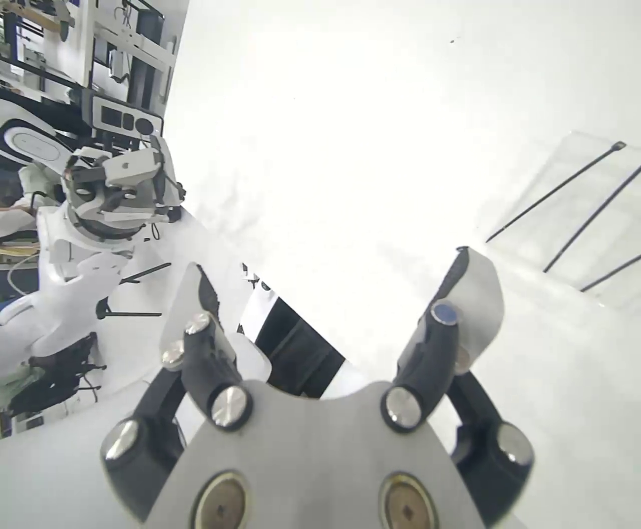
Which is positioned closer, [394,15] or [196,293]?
[196,293]

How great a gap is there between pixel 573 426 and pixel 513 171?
0.22 meters

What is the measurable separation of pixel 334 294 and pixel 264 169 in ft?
0.77

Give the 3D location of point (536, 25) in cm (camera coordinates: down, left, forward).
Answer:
(-18.7, -16.8, 18.6)

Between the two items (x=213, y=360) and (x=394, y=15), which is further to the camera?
(x=394, y=15)

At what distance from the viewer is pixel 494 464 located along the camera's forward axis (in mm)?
58

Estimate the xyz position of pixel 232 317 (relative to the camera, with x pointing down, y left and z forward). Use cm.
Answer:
(59.3, 89.4, 190.7)

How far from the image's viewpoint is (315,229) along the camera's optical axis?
1.056 feet

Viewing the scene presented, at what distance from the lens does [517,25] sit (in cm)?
19.3

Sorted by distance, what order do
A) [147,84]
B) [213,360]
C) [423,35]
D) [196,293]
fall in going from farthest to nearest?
1. [147,84]
2. [423,35]
3. [196,293]
4. [213,360]

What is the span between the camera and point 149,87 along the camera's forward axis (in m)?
2.02

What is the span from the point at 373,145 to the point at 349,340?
0.25 meters

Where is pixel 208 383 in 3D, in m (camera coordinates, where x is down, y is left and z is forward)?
(0.041, 0.038, 0.067)

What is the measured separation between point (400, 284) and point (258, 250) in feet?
0.83

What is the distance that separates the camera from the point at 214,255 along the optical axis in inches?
76.40

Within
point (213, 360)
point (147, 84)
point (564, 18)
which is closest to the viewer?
point (213, 360)

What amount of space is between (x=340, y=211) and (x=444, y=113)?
154 millimetres

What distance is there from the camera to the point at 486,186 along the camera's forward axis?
8.23 inches

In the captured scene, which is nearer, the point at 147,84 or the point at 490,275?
the point at 490,275

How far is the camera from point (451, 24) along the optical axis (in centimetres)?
21.9

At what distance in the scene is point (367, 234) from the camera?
27.8 centimetres

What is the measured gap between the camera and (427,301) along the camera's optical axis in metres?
0.24
